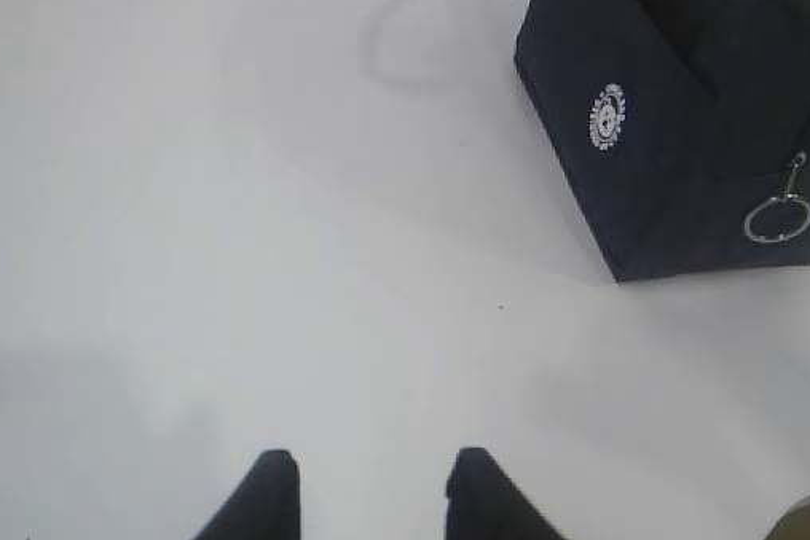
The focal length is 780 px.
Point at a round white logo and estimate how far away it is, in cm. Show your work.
Position in the image: (606, 117)
Endpoints: (608, 85), (608, 148)
Apparent size = 148 - 85 = 63 px
Physical size ≈ 3.4 cm
Depth = focal length · physical size / apparent size = 780 · 3.4 / 63 = 42.1 cm
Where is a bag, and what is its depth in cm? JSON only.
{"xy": [692, 70], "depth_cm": 36.2}
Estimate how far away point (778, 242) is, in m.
0.418
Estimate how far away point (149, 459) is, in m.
0.397
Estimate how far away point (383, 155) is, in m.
0.517
